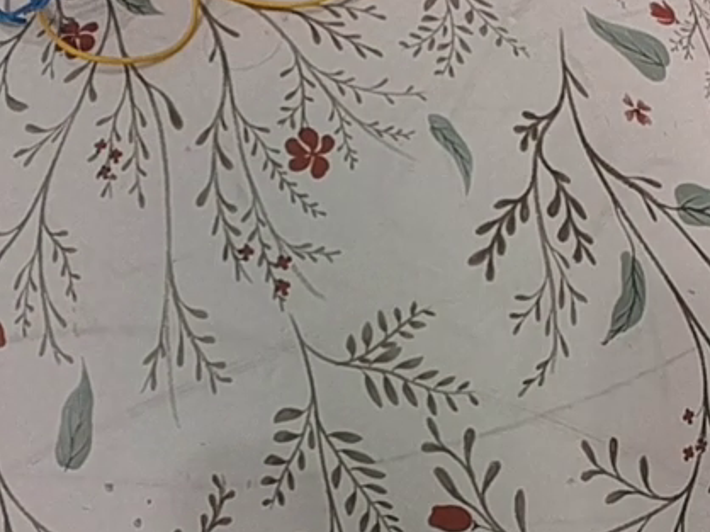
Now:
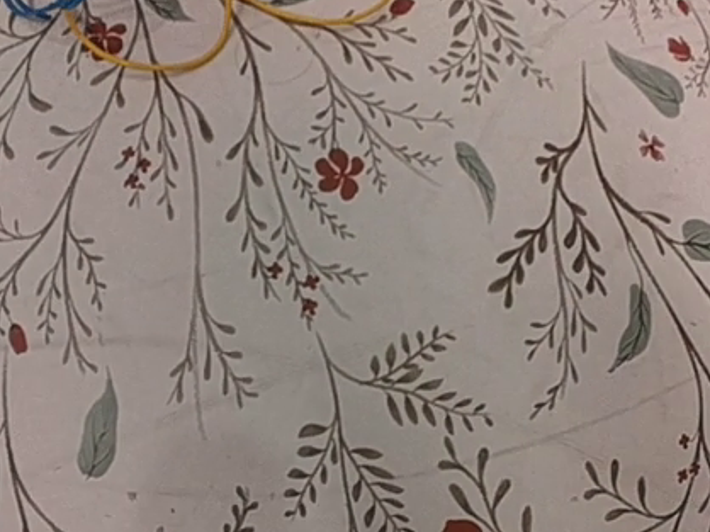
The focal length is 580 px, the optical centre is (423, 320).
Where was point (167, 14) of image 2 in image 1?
[137, 9]
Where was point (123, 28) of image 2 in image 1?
[95, 25]
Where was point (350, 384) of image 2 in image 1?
[326, 366]
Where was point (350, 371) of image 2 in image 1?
[325, 352]
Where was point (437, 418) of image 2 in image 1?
[418, 398]
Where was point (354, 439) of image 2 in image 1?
[331, 422]
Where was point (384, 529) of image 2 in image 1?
[367, 516]
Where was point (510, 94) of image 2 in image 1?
[484, 64]
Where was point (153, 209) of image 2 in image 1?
[125, 199]
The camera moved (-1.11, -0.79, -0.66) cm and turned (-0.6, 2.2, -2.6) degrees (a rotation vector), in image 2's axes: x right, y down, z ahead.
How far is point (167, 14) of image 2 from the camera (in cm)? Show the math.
In image 1: (137, 9)
Lens distortion: too large to triangulate
Estimated depth ~ 14.9 cm
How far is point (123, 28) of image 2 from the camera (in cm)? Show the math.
In image 1: (95, 25)
Lens distortion: too large to triangulate
Estimated depth ~ 14.6 cm
